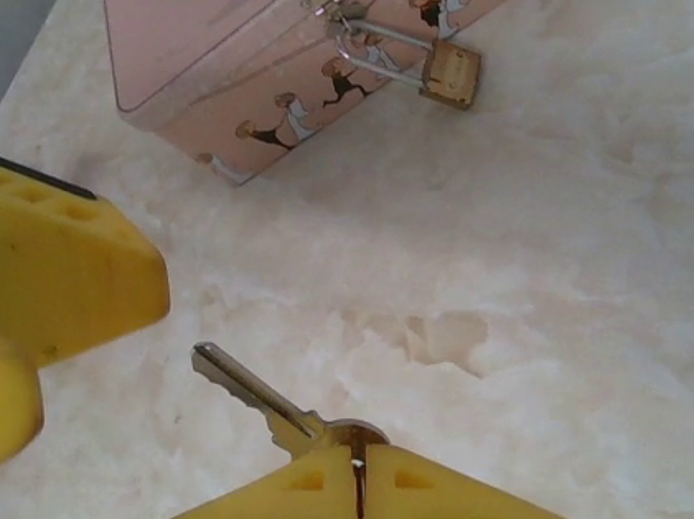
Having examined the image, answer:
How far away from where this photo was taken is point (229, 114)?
0.343 m

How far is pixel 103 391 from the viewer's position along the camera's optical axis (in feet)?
1.266

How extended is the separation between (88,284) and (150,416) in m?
0.235

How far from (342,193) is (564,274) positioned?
0.129 m

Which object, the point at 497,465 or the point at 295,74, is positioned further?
the point at 295,74

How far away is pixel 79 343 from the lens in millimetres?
149

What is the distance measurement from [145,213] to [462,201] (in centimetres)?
22.3

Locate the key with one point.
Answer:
[244, 397]

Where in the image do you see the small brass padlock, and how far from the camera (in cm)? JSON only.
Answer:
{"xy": [450, 74], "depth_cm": 31.6}

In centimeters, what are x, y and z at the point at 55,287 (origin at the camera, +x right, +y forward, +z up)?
(-6.6, 14.6, -0.6)

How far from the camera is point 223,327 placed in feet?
1.171

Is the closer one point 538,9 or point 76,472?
point 538,9

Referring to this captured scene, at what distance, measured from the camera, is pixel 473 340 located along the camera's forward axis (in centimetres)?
28.0

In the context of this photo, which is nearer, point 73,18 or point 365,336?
point 365,336

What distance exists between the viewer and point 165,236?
410 mm

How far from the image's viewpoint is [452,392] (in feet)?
0.906

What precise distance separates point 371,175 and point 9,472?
290 millimetres

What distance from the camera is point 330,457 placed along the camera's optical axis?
8.7cm

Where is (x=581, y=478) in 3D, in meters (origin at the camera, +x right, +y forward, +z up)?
(0.086, 0.239, -0.080)
